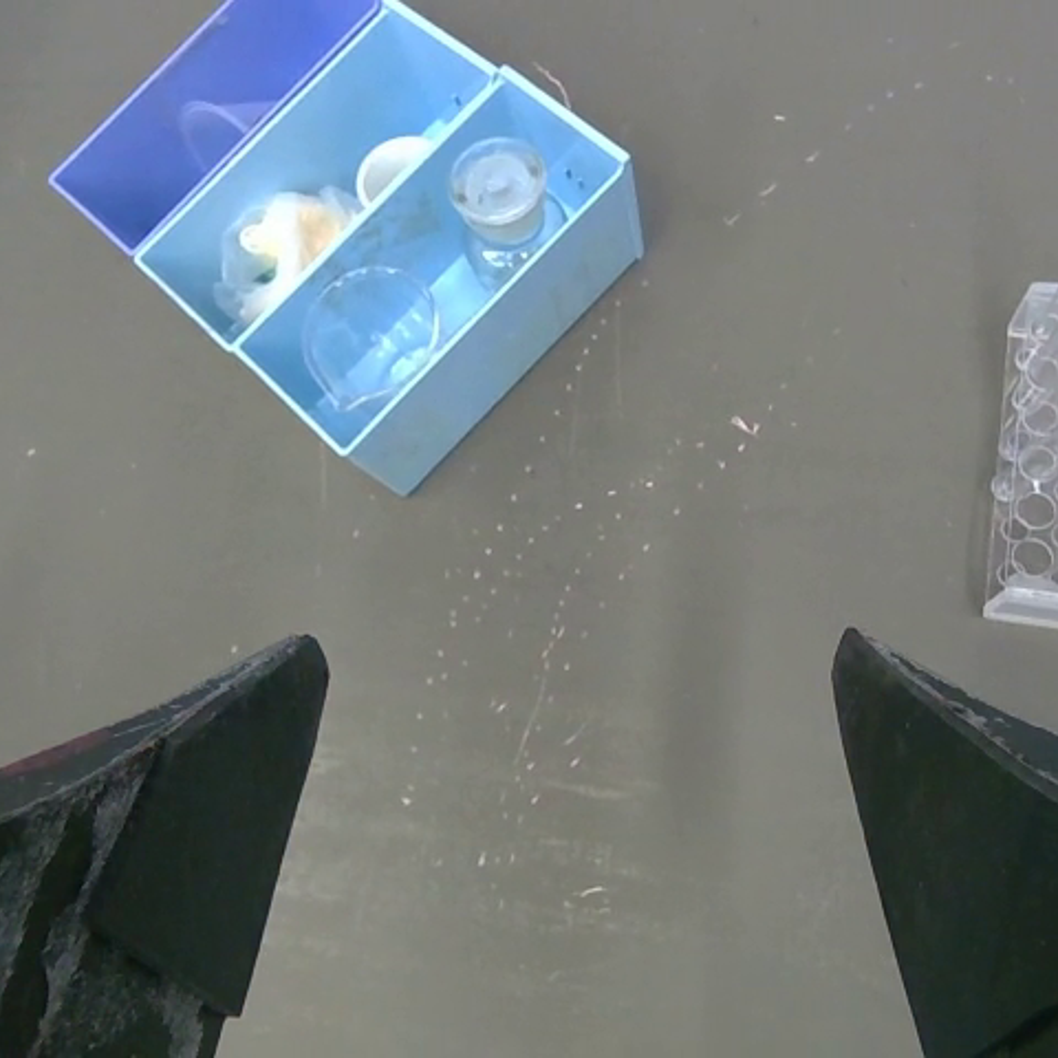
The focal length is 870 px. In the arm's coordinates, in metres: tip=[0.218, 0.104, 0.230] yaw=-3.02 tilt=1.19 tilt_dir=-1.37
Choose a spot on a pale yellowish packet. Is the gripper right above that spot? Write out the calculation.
Pale yellowish packet: pixel (281, 232)
Where the gripper would land: (684, 746)
Gap right in the image ≈ -0.180 m
Gap up in the image ≈ 0.235 m
Image right, in the arm's axes = (cos(yaw), sin(yaw)) = (cos(-3.02), sin(-3.02)) = (-0.993, -0.121)
Image up, in the arm's axes = (-sin(yaw), cos(yaw)) = (0.121, -0.993)
Move = gap right · image right + gap up · image up = -0.180 · (-0.993, -0.121) + 0.235 · (0.121, -0.993) = (0.207, -0.212) m
New position = tip + move = (0.218, 0.104) + (0.207, -0.212) = (0.425, -0.108) m
Distance to move = √(0.207² + (-0.212)²) = 0.296 m
Lined up (within 0.02 m)? 0.296 ≥ 0.02, so no
